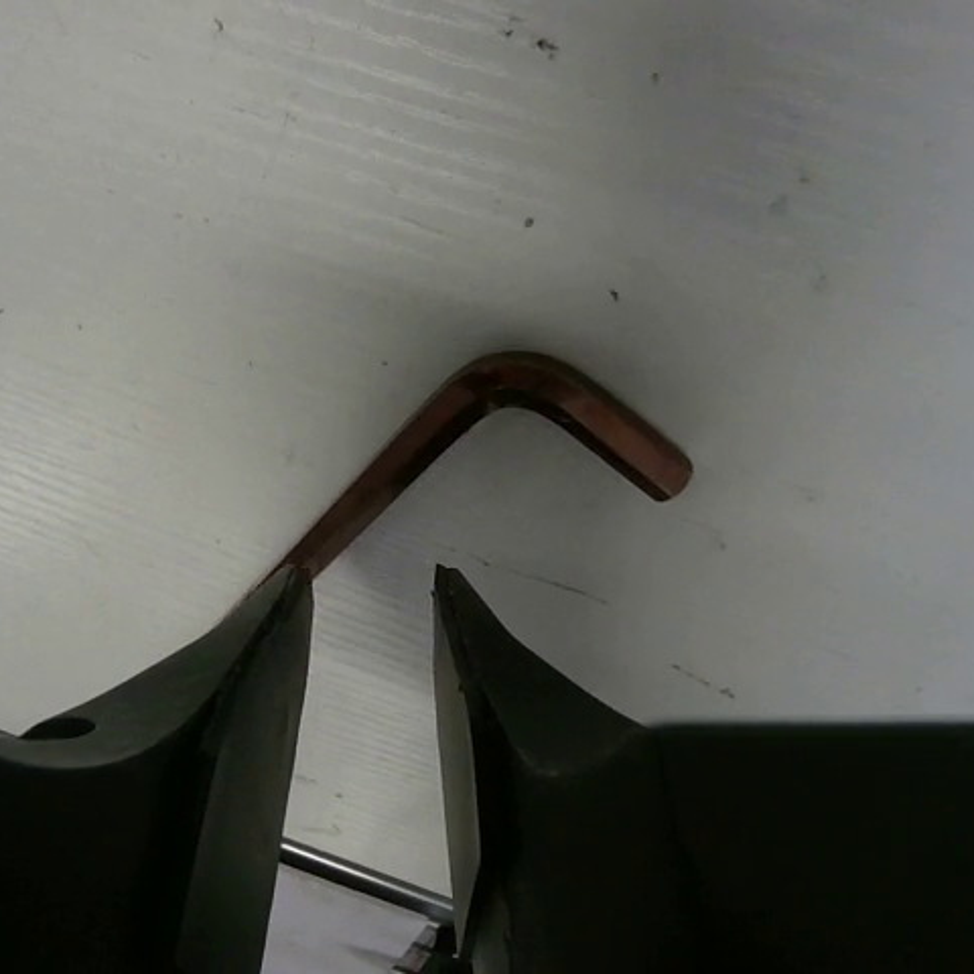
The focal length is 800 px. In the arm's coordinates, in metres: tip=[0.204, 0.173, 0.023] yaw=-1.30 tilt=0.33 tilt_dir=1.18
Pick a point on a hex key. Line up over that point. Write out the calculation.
Hex key: pixel (528, 380)
Going straight down, the gripper lands at: (394, 532)
Gap right in the picture ≈ 0.024 m
Gap up in the picture ≈ 0.041 m
Picture right, in the arm's axes = (cos(yaw), sin(yaw)) = (cos(-1.30), sin(-1.30)) = (0.267, -0.964)
Picture up, in the arm's axes = (-sin(yaw), cos(yaw)) = (0.964, 0.267)
Move = gap right * picture right + gap up * picture up = 0.024 * (0.267, -0.964) + 0.041 * (0.964, 0.267) = (0.046, -0.012) m
Goal = tip + move = (0.204, 0.173) + (0.046, -0.012) = (0.250, 0.161) m
Distance to move = sqrt(0.046^2 + (-0.012)^2) = 0.048 m
Already lined up (within 0.02 m)? 0.048 >= 0.02, so no
